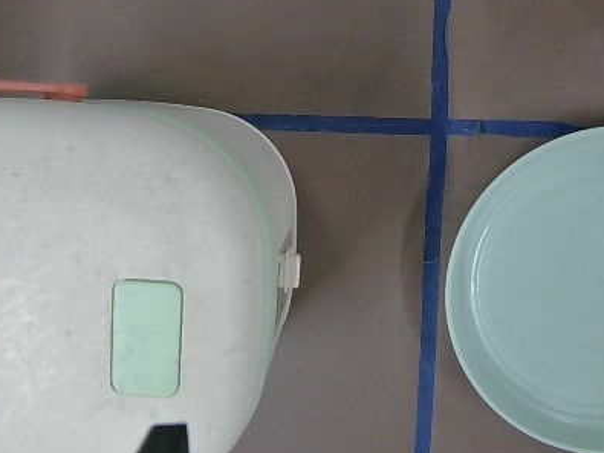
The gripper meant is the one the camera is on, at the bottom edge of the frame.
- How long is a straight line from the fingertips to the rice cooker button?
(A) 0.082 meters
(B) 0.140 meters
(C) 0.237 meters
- B
